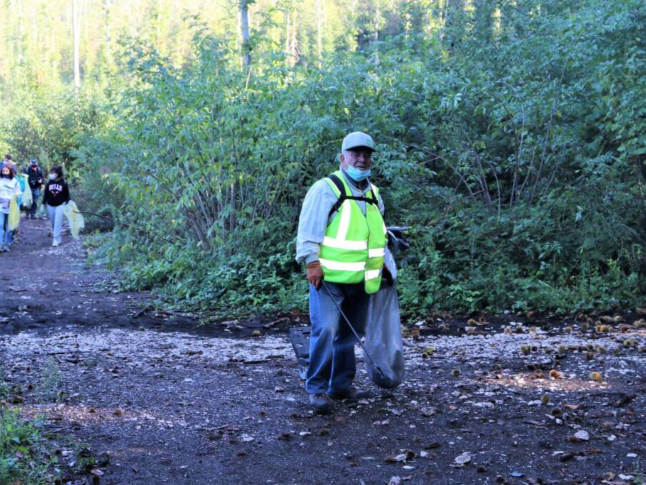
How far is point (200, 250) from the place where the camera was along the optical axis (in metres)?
11.8

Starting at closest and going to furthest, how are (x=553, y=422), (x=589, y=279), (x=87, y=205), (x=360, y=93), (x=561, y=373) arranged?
1. (x=553, y=422)
2. (x=561, y=373)
3. (x=589, y=279)
4. (x=360, y=93)
5. (x=87, y=205)

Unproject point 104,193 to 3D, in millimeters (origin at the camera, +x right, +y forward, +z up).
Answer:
(-5804, 19624, 1314)

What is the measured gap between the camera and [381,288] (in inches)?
241

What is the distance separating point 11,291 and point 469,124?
7708 mm

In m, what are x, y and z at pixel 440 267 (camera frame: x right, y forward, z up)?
(1.62, 10.24, -0.35)

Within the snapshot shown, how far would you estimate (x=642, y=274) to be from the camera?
31.8 ft

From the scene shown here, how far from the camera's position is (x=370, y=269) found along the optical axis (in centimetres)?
590

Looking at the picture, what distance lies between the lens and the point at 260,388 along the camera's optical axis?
21.6 ft

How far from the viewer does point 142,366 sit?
290 inches

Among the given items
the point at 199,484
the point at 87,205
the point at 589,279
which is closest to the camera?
the point at 199,484

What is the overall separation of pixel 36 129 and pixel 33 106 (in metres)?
1.80

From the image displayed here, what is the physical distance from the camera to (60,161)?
27.4 meters

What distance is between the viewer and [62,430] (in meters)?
5.28

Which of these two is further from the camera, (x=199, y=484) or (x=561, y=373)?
(x=561, y=373)

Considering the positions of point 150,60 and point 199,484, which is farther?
point 150,60

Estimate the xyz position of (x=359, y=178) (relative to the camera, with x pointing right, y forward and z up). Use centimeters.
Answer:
(29, 591, 51)

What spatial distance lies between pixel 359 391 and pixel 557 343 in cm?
281

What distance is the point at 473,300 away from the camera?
966 cm

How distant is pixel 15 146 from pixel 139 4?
2185 inches

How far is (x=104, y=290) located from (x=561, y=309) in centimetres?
695

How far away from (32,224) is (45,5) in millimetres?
56829

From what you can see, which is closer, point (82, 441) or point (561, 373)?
point (82, 441)
